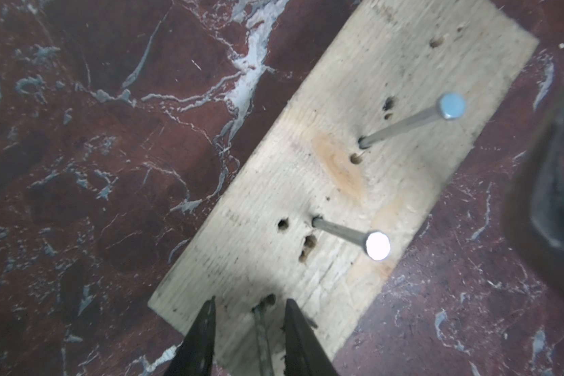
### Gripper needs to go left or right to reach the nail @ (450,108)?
right

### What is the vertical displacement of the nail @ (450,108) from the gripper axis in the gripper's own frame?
0.077m up

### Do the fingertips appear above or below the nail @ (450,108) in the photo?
below

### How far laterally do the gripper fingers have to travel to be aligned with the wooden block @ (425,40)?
0.083m right

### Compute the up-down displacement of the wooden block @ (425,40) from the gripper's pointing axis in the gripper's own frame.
0.095m up

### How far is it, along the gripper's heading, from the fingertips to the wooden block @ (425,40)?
0.061m

